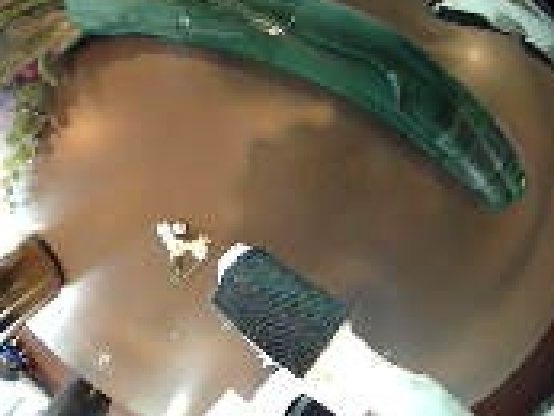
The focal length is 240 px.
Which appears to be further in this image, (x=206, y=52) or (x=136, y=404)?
(x=136, y=404)

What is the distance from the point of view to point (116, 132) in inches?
5.79

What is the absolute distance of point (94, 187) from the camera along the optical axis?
0.537 feet

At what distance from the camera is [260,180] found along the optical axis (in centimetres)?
15.0

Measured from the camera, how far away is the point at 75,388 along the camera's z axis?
79.2 centimetres

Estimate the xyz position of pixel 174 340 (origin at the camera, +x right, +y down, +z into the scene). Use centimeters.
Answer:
(-10.1, 14.0, 21.3)

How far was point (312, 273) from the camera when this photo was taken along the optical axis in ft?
0.543

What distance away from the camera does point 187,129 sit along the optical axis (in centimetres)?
14.3

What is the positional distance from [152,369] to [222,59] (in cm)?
34.8

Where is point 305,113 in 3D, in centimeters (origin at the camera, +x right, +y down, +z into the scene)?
(1.7, -5.1, 13.5)

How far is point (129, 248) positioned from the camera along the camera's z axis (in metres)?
0.180

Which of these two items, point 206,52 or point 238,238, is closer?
point 206,52

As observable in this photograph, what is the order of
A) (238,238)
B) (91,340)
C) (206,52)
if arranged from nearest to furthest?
(206,52), (238,238), (91,340)

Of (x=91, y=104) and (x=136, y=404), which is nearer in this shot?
(x=91, y=104)

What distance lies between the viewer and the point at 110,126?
0.146 meters

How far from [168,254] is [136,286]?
0.062m

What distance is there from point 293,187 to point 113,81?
139 millimetres

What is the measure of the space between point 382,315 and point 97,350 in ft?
1.277

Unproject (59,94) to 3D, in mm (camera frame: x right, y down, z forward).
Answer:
(-162, -107, 138)

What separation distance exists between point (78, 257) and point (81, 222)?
5.1 cm

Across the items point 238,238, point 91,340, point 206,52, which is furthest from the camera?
point 91,340

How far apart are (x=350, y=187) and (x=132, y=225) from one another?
0.160m

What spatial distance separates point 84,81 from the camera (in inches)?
5.31
